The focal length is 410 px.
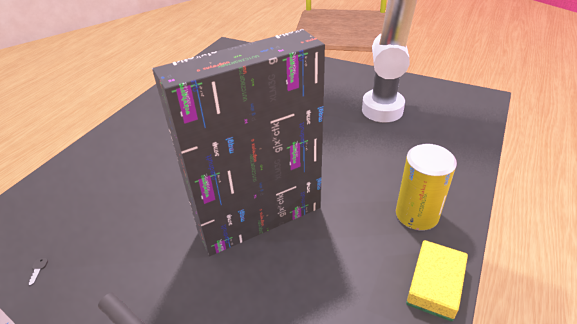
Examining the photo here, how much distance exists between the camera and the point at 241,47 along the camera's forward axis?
47.7cm

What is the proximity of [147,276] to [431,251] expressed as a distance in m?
0.396

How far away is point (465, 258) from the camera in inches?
21.46

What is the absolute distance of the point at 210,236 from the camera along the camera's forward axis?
22.58 inches

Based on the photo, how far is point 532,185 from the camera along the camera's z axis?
175.6 centimetres

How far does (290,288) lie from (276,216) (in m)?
0.112

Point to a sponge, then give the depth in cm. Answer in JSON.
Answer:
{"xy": [438, 281], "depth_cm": 52.1}

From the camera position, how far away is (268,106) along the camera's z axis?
1.606ft

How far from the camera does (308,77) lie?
0.493 m

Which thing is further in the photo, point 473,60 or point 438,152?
point 473,60

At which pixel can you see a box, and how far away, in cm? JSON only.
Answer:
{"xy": [248, 134], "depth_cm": 50.0}

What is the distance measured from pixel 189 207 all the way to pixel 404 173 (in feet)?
1.137

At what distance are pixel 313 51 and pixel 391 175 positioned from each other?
32.4cm

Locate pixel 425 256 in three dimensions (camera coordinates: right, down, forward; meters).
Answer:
(0.185, 0.127, 0.550)

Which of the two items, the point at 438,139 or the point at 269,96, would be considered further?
the point at 438,139

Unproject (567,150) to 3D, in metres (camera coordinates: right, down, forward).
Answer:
(1.316, -0.056, 1.923)

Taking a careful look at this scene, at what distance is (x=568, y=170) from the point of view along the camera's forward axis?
182.0cm

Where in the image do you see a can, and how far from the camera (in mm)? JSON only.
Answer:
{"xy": [424, 186], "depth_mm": 558}

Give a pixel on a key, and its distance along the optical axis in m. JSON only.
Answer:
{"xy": [37, 269], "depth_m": 0.589}

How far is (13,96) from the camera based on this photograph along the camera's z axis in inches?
96.84

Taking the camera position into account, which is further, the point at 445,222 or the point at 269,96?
the point at 445,222
